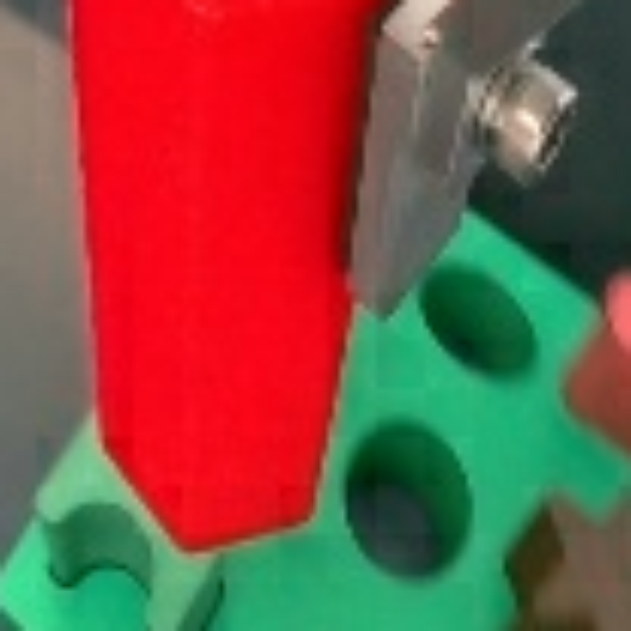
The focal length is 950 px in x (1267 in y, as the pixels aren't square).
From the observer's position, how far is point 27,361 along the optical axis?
443 millimetres

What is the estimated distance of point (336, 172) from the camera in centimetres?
13.3

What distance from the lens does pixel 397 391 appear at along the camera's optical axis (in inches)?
16.08

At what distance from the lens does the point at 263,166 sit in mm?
127

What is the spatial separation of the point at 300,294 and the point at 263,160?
28 mm

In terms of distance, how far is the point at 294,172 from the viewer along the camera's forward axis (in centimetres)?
13.0

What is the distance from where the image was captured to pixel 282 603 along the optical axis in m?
0.367

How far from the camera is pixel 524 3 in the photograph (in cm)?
10.8

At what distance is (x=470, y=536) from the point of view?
1.278ft

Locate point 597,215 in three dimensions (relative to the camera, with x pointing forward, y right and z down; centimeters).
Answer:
(45.4, 12.9, -3.5)

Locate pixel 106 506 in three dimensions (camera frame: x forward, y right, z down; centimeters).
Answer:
(32.2, -7.2, 5.0)

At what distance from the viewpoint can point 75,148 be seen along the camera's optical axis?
0.492 meters

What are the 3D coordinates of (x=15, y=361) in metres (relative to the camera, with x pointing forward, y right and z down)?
(0.443, -0.144, 0.016)
